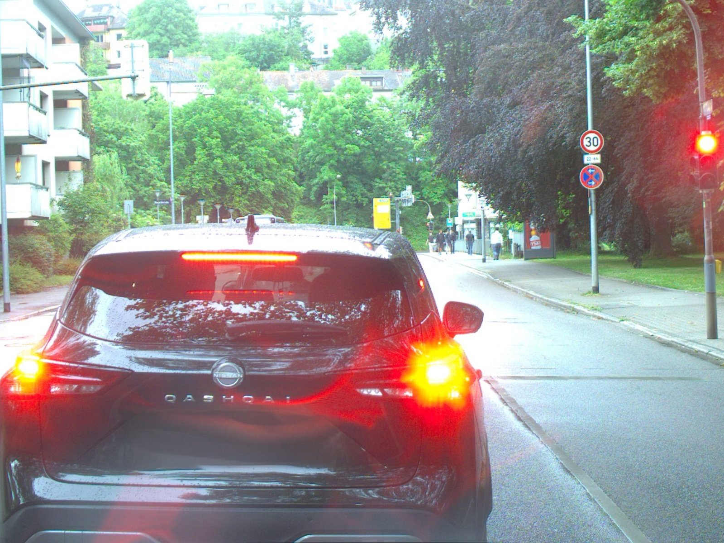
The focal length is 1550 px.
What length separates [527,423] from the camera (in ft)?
43.9

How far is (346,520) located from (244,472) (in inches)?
14.7

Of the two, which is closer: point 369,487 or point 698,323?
point 369,487

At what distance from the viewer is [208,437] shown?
514 cm

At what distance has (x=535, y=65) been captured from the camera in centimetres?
4860

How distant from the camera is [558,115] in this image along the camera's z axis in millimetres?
50280

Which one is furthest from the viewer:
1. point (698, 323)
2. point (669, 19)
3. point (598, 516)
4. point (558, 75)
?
point (558, 75)

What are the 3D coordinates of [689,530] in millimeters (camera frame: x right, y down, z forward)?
(1797, 1412, 8502)

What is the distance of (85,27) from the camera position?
7175cm

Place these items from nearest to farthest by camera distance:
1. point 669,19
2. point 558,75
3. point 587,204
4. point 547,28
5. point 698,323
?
point 698,323 → point 669,19 → point 558,75 → point 547,28 → point 587,204

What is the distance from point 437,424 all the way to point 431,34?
58607 mm

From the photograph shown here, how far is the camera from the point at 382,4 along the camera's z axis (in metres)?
63.8

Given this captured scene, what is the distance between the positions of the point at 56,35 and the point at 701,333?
36590 millimetres

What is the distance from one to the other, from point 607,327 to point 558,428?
14.0 metres

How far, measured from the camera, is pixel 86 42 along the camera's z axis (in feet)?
222

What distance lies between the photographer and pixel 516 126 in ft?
184

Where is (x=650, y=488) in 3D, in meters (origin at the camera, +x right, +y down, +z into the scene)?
(1.83, 1.37, 9.82)

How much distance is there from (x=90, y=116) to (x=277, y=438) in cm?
6413

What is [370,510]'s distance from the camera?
5.13 metres

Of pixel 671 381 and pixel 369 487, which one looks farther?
pixel 671 381

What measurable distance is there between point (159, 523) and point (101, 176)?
232ft

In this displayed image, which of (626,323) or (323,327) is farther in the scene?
(626,323)

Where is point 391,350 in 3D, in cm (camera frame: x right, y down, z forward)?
(10, 26, 522)
